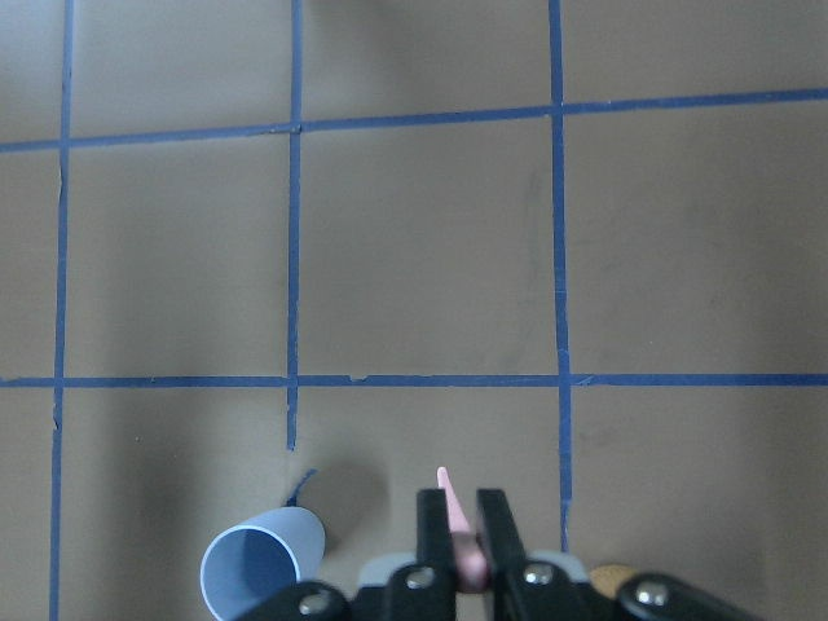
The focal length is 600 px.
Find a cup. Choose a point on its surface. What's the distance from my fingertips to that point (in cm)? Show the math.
Where the fingertips would meet: pixel (460, 527), depth: about 16.0 cm
Cup: pixel (251, 575), depth: about 50.3 cm
Ahead = object depth - fingertip depth = 50.3 - 16.0 = 34.3 cm
Right of the fingertips: about -15.0 cm
Down from the fingertips: about 16.4 cm
Straight-line distance = sqrt(ahead^2 + right^2 + down^2) = sqrt(34.3^2 + (-15.0)^2 + 16.4^2) = 40.9 cm
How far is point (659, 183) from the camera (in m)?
0.52
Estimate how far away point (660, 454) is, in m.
0.51
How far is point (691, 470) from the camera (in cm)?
50.1
